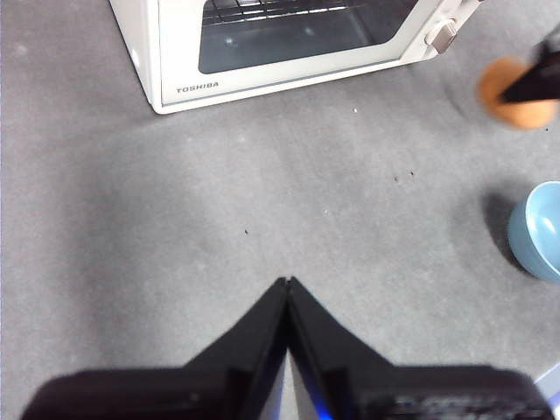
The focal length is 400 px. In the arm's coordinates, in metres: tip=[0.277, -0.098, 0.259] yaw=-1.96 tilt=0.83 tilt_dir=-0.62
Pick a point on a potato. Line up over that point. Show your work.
Potato: pixel (495, 84)
Going straight down, the gripper lands at: (220, 366)
Gap right in the picture ≈ 0.270 m
Gap up in the picture ≈ 0.280 m
Picture right, in the arm's axes = (cos(yaw), sin(yaw)) = (cos(-1.96), sin(-1.96)) = (-0.379, -0.925)
Picture up, in the arm's axes = (-sin(yaw), cos(yaw)) = (0.925, -0.379)
Move = gap right × picture right + gap up × picture up = 0.270 × (-0.379, -0.925) + 0.280 × (0.925, -0.379) = (0.157, -0.356) m
New position = tip + move = (0.277, -0.098) + (0.157, -0.356) = (0.434, -0.454) m
Distance to move = √(0.157² + (-0.356)²) = 0.389 m
Lined up already (within 0.02 m)? 0.389 ≥ 0.02, so no
